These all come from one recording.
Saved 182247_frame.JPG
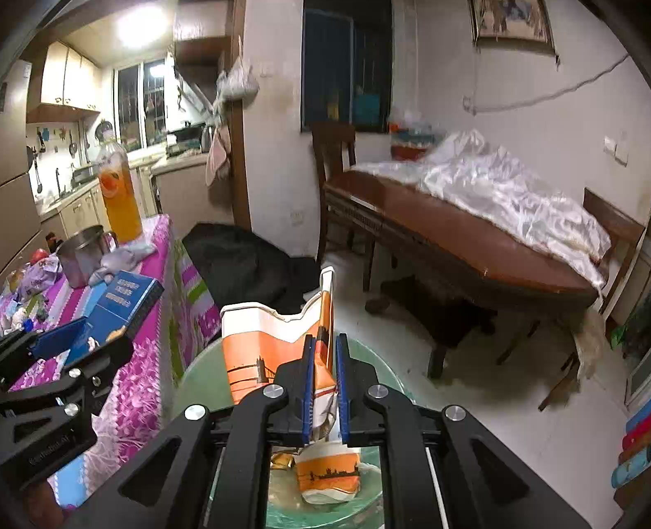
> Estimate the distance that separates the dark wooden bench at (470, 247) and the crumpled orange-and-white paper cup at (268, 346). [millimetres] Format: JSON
{"result_mm": 479}
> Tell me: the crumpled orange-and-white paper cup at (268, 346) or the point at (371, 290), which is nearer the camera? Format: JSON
{"result": "crumpled orange-and-white paper cup at (268, 346)"}
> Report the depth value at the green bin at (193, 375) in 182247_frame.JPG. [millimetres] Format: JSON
{"result_mm": 242}
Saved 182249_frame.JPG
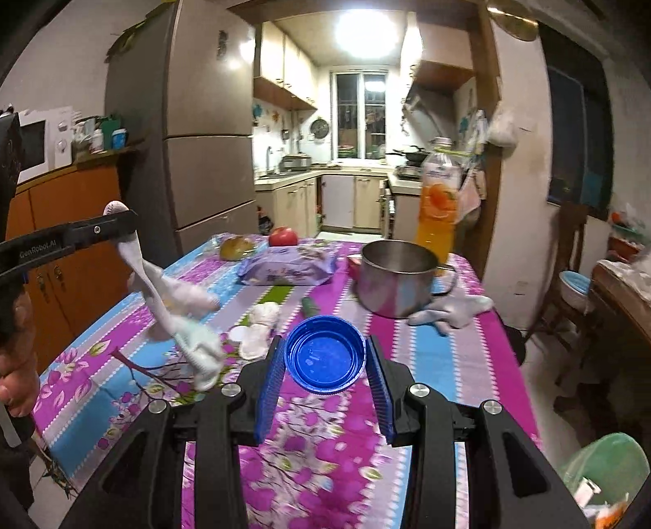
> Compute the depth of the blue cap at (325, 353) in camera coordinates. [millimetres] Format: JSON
{"result_mm": 119}
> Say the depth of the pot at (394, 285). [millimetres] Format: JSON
{"result_mm": 373}
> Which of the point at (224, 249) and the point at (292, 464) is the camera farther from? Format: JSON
{"result": "point at (224, 249)"}
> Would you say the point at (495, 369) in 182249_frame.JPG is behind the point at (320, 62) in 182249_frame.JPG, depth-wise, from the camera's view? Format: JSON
{"result": false}
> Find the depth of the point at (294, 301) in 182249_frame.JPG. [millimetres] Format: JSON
{"result_mm": 447}
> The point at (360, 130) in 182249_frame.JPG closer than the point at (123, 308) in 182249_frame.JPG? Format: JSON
{"result": false}
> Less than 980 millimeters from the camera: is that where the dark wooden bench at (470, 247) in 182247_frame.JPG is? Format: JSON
{"result": true}
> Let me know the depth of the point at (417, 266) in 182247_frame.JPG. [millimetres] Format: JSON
{"result_mm": 555}
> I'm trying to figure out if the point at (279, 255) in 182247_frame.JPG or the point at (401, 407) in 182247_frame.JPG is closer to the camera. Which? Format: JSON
{"result": "point at (401, 407) in 182247_frame.JPG"}
